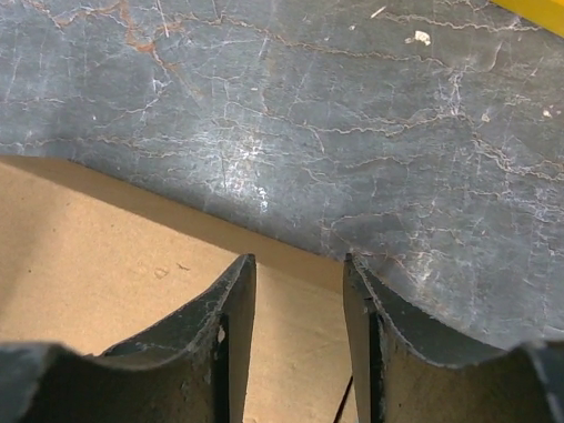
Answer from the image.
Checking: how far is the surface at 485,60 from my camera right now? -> 187 millimetres
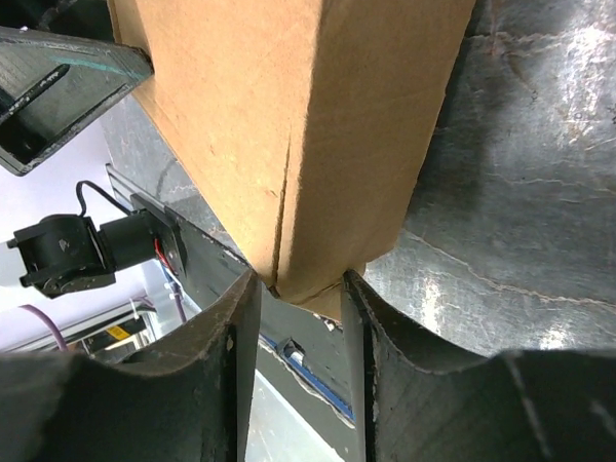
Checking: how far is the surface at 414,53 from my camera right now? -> 101 millimetres
